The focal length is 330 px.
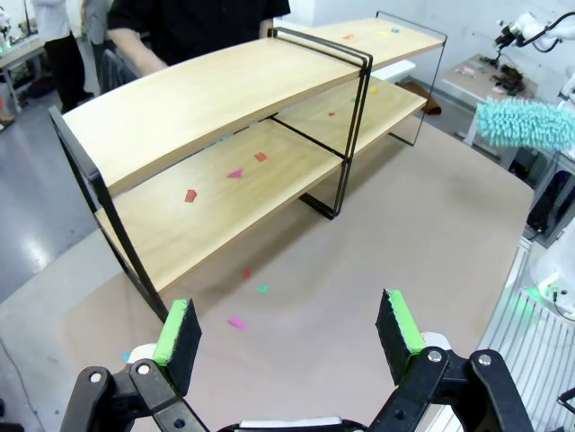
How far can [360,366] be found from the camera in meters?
0.492

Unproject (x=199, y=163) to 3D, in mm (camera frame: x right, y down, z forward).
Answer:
(-157, -102, 562)

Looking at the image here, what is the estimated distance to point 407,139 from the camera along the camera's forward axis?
0.938 meters

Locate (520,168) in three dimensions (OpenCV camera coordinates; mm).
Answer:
(1810, -403, 2054)

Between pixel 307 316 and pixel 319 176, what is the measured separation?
0.794ft

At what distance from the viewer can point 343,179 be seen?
2.041ft

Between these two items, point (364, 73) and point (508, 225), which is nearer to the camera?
point (364, 73)

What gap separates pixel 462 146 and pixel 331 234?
2.015 ft

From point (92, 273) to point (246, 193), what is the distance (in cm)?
128.5

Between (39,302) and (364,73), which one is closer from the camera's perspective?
(364,73)

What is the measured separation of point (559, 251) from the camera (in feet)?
2.192

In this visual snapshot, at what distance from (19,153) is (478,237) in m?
3.122

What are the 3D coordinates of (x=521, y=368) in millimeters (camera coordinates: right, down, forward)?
(580, 365, 598)

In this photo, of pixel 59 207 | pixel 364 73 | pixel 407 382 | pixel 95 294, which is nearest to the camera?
pixel 407 382

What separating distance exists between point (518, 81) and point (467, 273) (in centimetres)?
207.0

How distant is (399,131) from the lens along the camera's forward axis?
966mm

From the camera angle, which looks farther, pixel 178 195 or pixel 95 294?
pixel 95 294

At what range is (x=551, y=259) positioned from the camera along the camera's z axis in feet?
2.293

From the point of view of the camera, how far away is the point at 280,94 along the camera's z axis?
1.212ft

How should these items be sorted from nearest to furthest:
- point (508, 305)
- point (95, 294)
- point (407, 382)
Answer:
point (407, 382), point (95, 294), point (508, 305)

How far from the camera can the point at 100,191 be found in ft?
0.817

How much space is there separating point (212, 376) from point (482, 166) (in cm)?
93.7

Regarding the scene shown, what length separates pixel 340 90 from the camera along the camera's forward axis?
2.575ft
